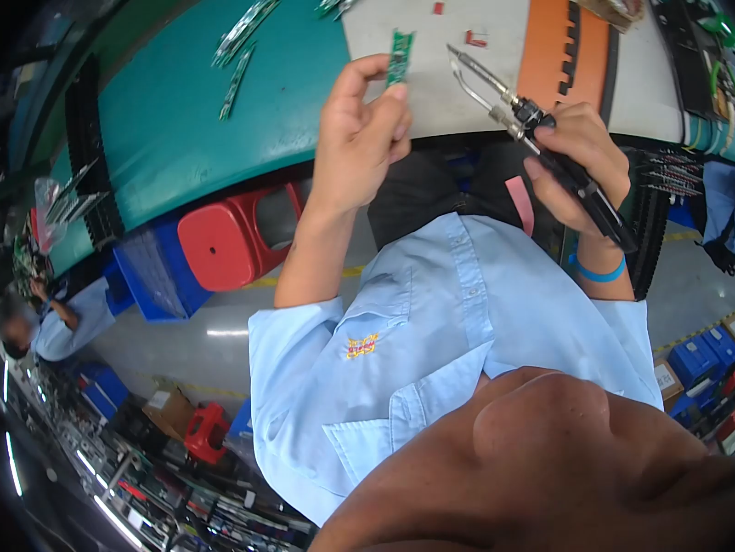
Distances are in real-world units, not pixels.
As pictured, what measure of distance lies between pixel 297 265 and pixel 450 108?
0.23 metres

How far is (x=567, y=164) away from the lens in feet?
0.51

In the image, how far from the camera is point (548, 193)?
17.5 centimetres

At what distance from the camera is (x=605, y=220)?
0.515ft

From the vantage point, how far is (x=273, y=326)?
0.34 metres

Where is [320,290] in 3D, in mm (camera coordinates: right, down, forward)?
(-58, 18, 347)

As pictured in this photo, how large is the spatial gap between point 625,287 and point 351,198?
14.96 inches

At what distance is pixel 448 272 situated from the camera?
1.173ft

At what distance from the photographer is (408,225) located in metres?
0.51

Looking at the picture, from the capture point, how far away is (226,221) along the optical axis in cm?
68.9

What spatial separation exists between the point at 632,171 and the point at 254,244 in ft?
3.34

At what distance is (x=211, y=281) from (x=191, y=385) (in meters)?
1.72

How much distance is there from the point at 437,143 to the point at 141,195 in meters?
0.58

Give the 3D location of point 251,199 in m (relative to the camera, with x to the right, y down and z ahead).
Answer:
(-0.346, -0.225, 0.767)

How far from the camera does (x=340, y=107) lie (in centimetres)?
18.4

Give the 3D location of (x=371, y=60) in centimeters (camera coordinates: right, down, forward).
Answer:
(0.0, -16.4, 17.0)

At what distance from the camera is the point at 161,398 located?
184.2cm

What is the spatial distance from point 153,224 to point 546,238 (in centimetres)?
122.4
